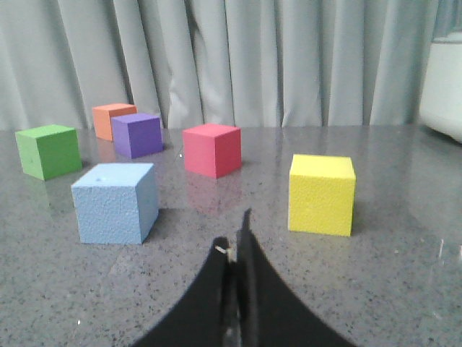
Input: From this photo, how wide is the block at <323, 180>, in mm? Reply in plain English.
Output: Edge to edge, the block at <323, 180> spans 57 millimeters.
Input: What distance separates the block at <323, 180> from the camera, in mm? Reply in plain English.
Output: The distance from the camera to the block at <323, 180> is 330 millimeters.
